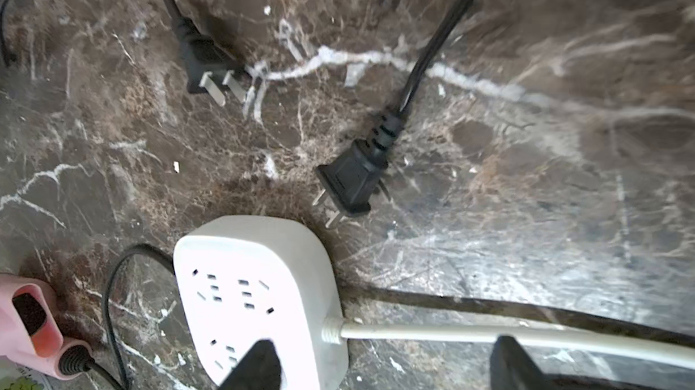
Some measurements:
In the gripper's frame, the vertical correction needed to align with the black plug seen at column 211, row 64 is 3.8 cm up.
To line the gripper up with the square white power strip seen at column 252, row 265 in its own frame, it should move 6.6 cm left and 4.5 cm down.
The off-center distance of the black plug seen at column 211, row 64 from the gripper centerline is 8.5 cm left.
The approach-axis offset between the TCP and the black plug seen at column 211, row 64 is 11.7 cm.
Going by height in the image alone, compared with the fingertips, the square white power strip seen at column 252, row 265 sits higher.
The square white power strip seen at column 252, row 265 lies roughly 11.3 cm from the fingertips.
